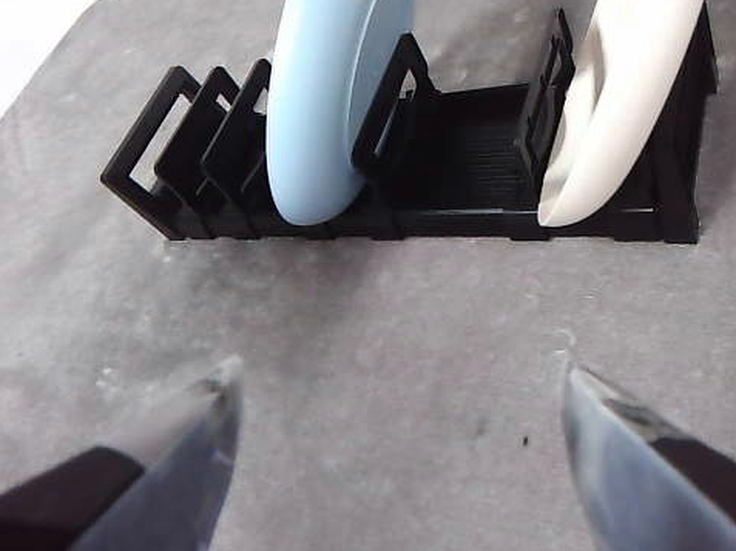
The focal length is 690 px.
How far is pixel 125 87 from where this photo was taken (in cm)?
77.4

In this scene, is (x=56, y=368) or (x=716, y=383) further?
(x=56, y=368)

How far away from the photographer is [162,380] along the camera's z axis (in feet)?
1.590

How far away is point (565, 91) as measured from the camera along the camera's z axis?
0.414m

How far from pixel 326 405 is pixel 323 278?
0.307ft

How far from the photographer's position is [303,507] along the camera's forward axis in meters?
0.377

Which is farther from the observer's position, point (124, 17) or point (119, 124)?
point (124, 17)

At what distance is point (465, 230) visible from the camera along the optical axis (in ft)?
1.379

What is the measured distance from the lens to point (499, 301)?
0.388 metres

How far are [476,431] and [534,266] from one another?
99 millimetres

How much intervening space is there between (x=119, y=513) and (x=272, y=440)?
33.3 centimetres

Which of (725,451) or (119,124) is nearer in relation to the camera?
(725,451)

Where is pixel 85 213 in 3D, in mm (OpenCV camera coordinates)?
(-261, -58, 660)

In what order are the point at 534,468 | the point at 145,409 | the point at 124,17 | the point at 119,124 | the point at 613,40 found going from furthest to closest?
the point at 124,17 → the point at 119,124 → the point at 145,409 → the point at 613,40 → the point at 534,468

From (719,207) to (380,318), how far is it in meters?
0.198

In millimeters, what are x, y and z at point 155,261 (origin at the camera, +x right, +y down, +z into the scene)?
(-170, -11, 567)

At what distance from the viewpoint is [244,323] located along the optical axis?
47.8cm

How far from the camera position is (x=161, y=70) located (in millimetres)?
754

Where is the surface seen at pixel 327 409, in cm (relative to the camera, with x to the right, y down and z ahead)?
(-2.3, 7.7, 40.4)

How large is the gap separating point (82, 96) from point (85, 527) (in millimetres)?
823

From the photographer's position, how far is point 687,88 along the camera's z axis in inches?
12.68

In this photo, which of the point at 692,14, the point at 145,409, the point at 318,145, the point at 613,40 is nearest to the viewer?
the point at 692,14

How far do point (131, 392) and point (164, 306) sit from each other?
6.9 cm
